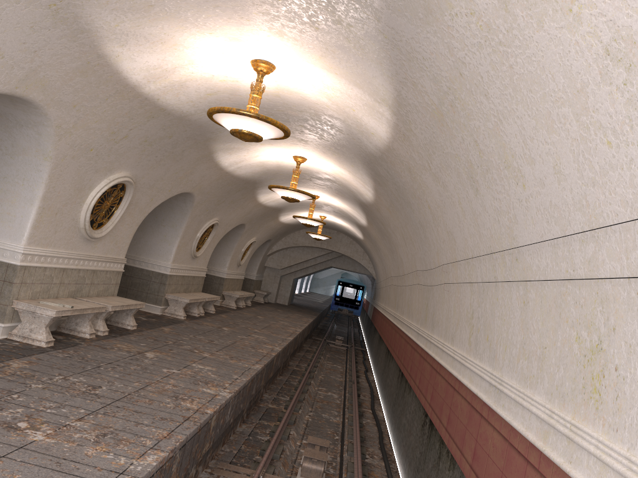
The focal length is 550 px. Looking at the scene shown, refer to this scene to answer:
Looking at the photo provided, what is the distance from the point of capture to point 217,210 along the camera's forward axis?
47.0ft

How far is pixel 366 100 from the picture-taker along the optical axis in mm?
6208

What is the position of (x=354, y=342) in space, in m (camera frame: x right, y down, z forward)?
(1.74, 5.03, 26.77)

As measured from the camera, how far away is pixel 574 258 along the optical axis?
297 cm

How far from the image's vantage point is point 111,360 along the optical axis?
7319mm

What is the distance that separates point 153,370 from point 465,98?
5397 millimetres

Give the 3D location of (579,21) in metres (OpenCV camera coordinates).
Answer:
(1.08, -0.90, 2.29)

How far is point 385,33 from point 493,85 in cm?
130

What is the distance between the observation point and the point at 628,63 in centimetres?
210

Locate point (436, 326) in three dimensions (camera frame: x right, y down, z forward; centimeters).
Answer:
(162, 120, 760)

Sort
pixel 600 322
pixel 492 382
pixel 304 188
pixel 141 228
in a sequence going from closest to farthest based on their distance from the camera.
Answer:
pixel 600 322, pixel 492 382, pixel 141 228, pixel 304 188

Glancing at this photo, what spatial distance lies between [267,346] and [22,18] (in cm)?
826

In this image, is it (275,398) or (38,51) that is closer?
(38,51)

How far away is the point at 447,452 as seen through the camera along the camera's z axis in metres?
5.91

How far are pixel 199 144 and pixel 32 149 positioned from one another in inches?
125

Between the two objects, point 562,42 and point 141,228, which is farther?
point 141,228

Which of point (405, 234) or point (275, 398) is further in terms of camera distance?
point (275, 398)

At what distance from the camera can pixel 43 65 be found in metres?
5.60

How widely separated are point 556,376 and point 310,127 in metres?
6.39

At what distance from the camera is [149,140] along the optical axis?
28.0ft

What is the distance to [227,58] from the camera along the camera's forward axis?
6539 mm

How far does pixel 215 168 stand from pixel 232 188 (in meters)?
2.00

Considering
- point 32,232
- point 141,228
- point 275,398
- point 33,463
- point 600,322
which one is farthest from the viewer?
point 141,228
